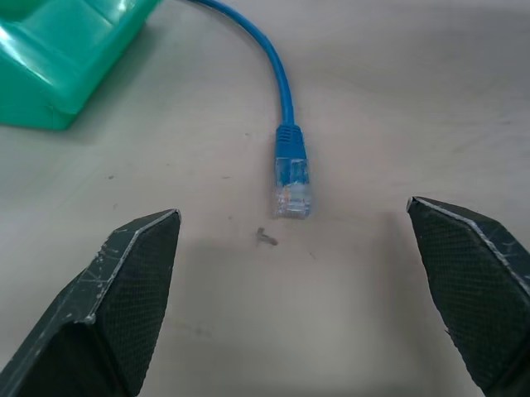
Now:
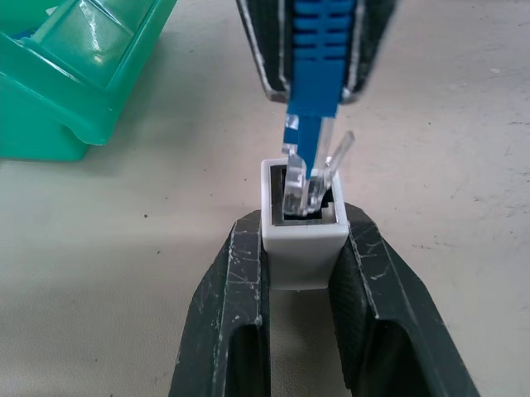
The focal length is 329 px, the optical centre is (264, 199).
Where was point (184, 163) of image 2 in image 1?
[154, 136]
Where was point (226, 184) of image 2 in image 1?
[186, 155]
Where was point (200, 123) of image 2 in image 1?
[175, 103]
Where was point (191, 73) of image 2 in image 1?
[176, 60]
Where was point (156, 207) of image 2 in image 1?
[124, 170]
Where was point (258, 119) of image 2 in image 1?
[226, 103]
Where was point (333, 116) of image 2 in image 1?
moved
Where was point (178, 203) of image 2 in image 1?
[142, 168]
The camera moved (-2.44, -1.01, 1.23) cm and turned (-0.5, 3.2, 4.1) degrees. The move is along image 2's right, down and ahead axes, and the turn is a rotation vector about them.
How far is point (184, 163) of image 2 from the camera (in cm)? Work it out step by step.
Same point in image 1: (154, 136)
Lens distortion: small
With the camera's turn undone = (154, 136) rotated by (0.5, -3.2, -4.1) degrees = (129, 141)
Shift in x = 129 − 184 = -55 px
Pixels from centre = 129 − 264 = -135 px
Depth = (focal length × move right − pixels from centre × move ahead) ÷ shift = (329 × (-2.44) − (-135) × 1.23) ÷ (-55) = (-802.76 − (-166.05)) ÷ (-55) = -636.71 ÷ (-55) = 11.6 cm
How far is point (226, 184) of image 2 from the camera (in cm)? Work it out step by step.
Same point in image 1: (186, 155)
Lens distortion: small
With the camera's turn undone = (186, 155) rotated by (0.5, -3.2, -4.1) degrees = (163, 158)
Shift in x = 163 − 226 = -63 px
Pixels from centre = 163 − 264 = -101 px
Depth = (focal length × move right − pixels from centre × move ahead) ÷ shift = (329 × (-2.44) − (-101) × 1.23) ÷ (-63) = (-802.76 − (-124.23)) ÷ (-63) = -678.53 ÷ (-63) = 10.8 cm
